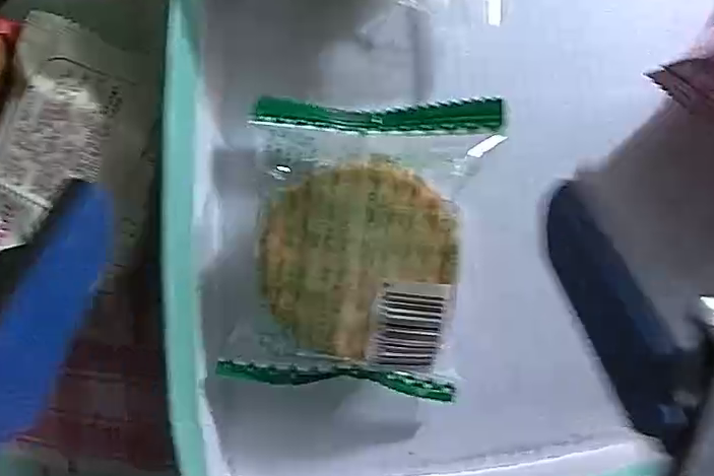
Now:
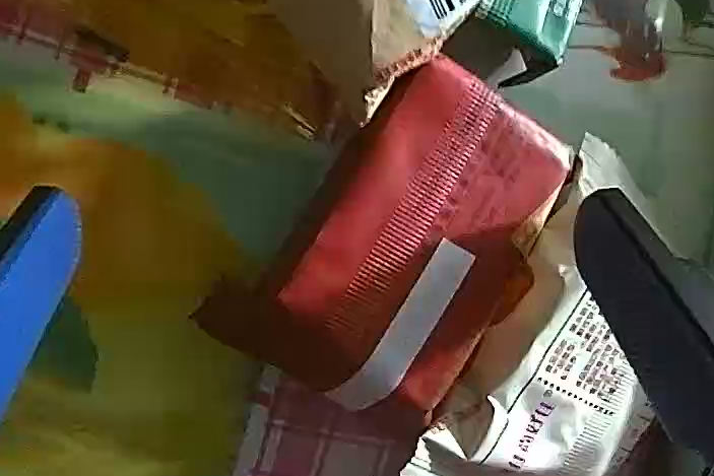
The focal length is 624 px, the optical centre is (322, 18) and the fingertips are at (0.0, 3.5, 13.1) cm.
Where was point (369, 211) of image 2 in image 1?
out of view
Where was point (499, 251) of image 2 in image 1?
out of view
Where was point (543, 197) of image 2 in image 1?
out of view
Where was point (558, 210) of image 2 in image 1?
[3, 64]
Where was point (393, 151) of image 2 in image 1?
out of view
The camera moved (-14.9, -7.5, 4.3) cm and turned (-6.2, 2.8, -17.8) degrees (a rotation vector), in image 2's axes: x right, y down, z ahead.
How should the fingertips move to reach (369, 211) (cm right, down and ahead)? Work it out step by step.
In image 1: out of view, so can't triangulate
Depth ≈ 10.9 cm
Right of the camera = (x − centre x) × depth / focal length = (369 − 322) × 10.9 / 624 = 0.8 cm
Down from the camera = (y − centre y) × depth / focal length = (211 − 18) × 10.9 / 624 = 3.4 cm
From the fingertips = (right, down, depth) − fingertips = (0.8, 3.4, 10.9) − (0.0, 3.5, 13.1) = (0.8, -0.1, -2.2) cm
If I closed now, would that point be between the fingertips? yes
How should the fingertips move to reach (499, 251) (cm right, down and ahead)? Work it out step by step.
In image 1: out of view, so can't triangulate
Depth ≈ 11.2 cm
Right of the camera ≈ 3.4 cm
Down from the camera ≈ 4.5 cm
From the fingertips = (right, down, depth) − fingertips = (3.4, 4.5, 11.2) − (0.0, 3.5, 13.1) = (3.4, 1.0, -1.9) cm
If I closed now, would that point be between the fingertips? maybe
